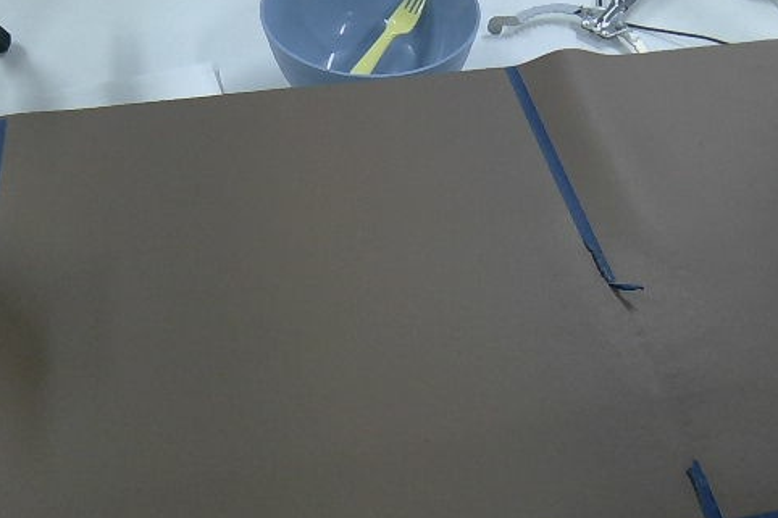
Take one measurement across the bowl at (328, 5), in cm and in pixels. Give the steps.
Real size ≈ 19.5 cm
Edge pixels: (262, 23), (476, 3)
Size in the image = √((476 - 262)² + (23 - 3)²) = 215 px
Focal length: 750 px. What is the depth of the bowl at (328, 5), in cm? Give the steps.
Depth = focal length · real size / size in the image = 750 · 19.5 / 215 = 68.0 cm
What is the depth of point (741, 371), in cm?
45.9
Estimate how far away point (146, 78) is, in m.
0.74
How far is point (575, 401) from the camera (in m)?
0.44
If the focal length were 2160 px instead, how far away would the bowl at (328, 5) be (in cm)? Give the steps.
Depth = focal length · real size / size in the image = 2160 · 19.5 / 215 = 195.9 cm
